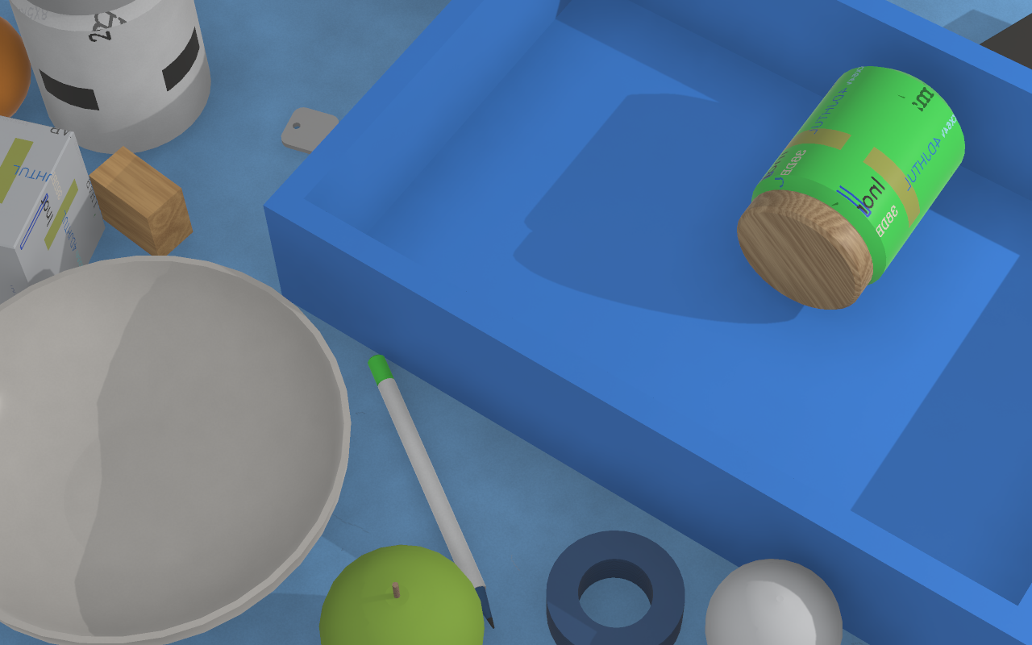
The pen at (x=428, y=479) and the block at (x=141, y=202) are 19.4 centimeters apart.
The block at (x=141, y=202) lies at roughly 94.4 centimeters from the camera.
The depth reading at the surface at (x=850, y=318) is 94.1 centimeters.
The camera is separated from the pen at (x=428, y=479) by 89.3 centimeters.
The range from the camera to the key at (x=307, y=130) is 100.7 centimeters.
